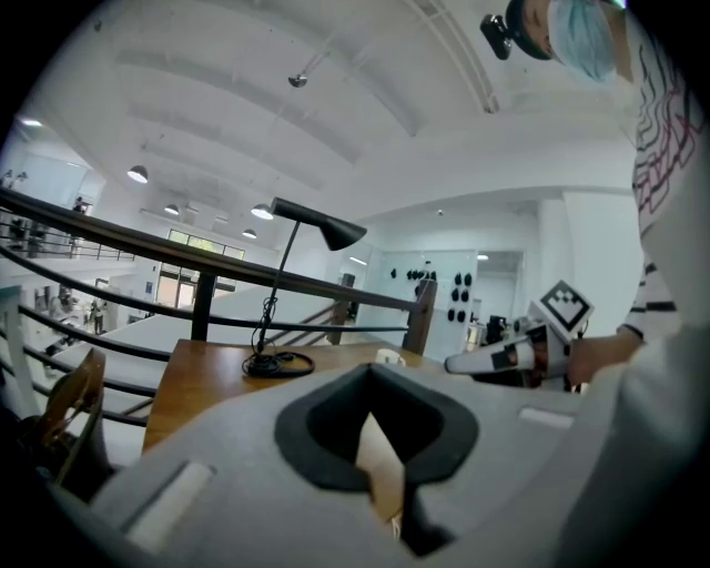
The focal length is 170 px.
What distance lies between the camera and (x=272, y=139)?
2.921m

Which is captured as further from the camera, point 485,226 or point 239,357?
point 485,226

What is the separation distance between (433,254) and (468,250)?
38.52 inches

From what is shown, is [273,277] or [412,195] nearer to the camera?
[273,277]

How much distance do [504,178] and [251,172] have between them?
5784 mm

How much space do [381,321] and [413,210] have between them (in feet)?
10.736

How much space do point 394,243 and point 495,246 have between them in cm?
294.9

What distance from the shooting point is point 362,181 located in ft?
10.836

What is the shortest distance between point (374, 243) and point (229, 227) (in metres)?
5.865

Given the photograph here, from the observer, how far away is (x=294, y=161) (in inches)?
142.99

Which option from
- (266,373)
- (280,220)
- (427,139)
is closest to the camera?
(266,373)

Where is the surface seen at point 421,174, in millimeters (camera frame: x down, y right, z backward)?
(-1624, 885, -2208)

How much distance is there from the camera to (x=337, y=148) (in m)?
3.255

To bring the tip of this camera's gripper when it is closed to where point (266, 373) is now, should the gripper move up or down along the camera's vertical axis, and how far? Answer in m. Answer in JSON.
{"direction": "down", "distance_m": 0.194}

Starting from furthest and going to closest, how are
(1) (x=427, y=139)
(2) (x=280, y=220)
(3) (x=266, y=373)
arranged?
(2) (x=280, y=220) > (1) (x=427, y=139) > (3) (x=266, y=373)

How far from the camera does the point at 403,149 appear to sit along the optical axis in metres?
2.606

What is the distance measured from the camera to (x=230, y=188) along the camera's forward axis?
4.297m

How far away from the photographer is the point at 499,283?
4.397 m

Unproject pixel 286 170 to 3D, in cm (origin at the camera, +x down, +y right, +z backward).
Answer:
(-309.6, -208.8, -390.6)

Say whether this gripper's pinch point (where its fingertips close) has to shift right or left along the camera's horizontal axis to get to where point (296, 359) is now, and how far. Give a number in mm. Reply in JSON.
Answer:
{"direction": "left", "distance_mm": 247}

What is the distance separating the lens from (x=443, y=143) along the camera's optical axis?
2006 mm

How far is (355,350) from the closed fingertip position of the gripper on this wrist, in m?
0.848

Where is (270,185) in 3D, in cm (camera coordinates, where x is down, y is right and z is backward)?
(-300.7, -287.4, -442.8)

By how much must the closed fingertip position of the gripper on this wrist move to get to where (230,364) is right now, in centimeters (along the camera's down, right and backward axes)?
(18.5, -38.9, -27.2)

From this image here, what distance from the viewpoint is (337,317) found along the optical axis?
2.955 metres

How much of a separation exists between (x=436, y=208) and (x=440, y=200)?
19.4 cm

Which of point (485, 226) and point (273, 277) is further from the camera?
point (485, 226)
